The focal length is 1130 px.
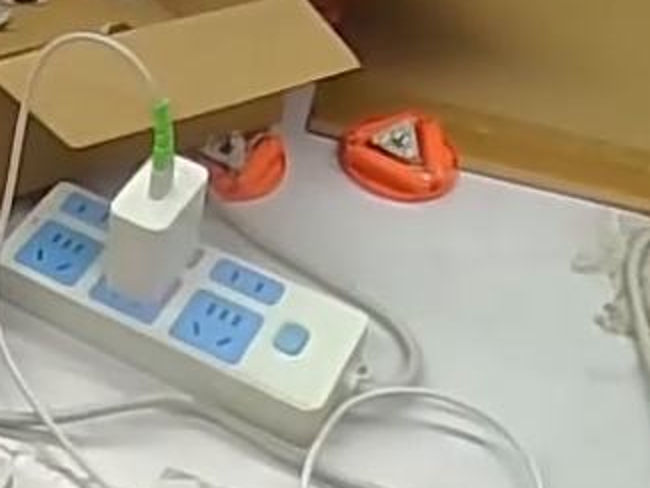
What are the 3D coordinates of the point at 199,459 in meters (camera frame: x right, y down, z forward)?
(-0.056, 0.093, 0.504)

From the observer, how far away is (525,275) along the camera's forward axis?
630 mm

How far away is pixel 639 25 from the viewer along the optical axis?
2.642 ft

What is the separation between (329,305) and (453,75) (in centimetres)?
28.2

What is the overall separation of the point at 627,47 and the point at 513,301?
0.264 metres

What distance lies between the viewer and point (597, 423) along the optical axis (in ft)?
1.833

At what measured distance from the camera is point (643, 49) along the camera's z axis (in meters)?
0.799

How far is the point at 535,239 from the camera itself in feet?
2.129

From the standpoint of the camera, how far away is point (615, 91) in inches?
30.80

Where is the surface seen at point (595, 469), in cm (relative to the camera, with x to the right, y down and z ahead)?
(10.9, 9.3, 53.6)

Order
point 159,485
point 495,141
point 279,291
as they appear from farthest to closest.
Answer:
point 495,141 > point 279,291 > point 159,485

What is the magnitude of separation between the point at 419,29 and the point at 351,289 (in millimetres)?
248

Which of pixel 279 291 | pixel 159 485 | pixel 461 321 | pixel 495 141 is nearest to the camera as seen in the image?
pixel 159 485

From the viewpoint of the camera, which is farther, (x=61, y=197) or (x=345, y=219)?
(x=345, y=219)

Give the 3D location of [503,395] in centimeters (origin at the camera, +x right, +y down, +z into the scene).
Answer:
(7.8, 6.8, 56.8)

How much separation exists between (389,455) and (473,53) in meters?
0.343

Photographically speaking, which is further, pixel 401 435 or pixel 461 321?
pixel 461 321

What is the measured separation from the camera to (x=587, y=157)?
692 millimetres

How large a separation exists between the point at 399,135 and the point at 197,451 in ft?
0.802

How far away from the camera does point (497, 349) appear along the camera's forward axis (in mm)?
590

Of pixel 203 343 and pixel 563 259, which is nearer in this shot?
pixel 203 343

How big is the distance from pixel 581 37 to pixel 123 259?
1.340 ft

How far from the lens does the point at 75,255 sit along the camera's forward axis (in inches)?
21.08
